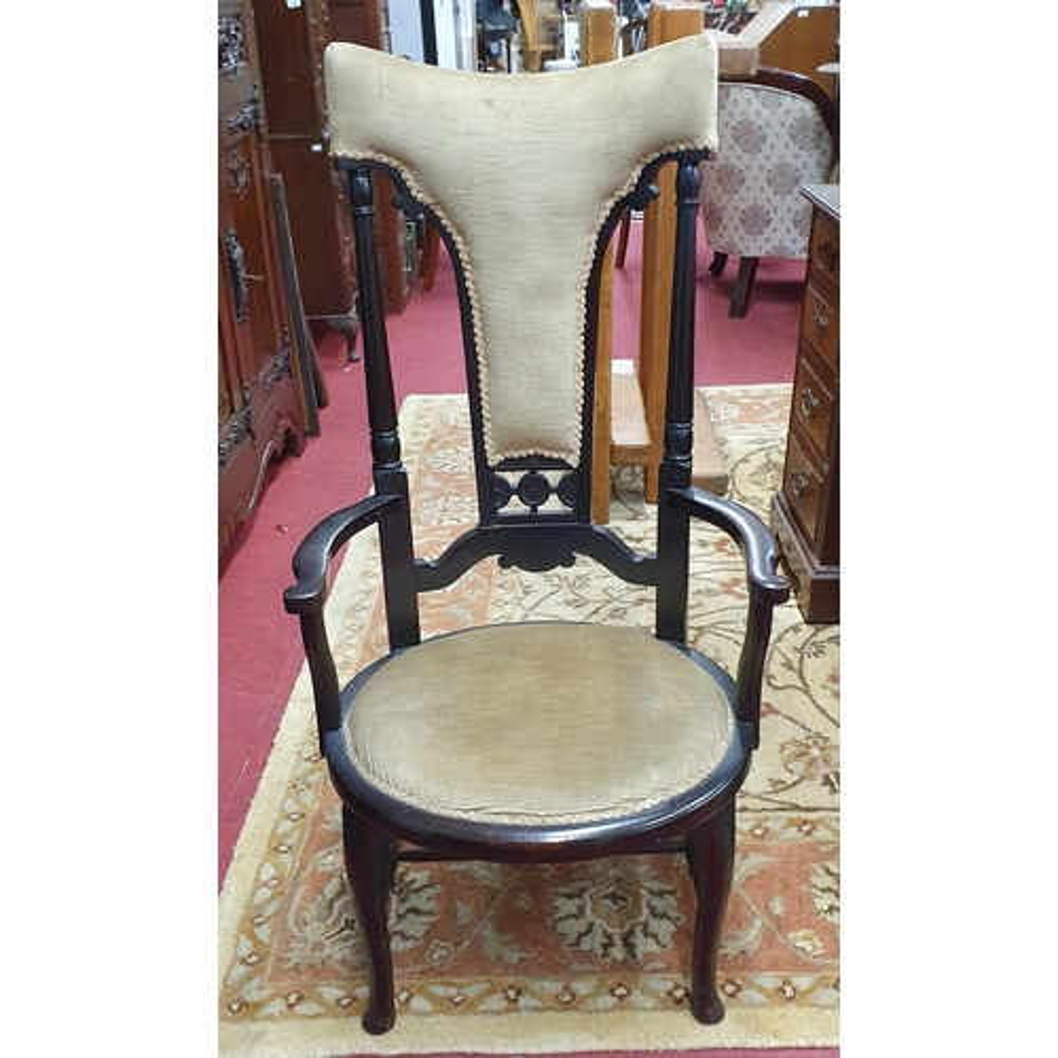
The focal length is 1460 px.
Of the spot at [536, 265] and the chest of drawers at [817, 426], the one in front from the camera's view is the spot at [536, 265].
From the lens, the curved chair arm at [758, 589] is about 164 cm away.
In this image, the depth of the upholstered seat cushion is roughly 168 cm.
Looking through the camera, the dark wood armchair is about 184 cm away.
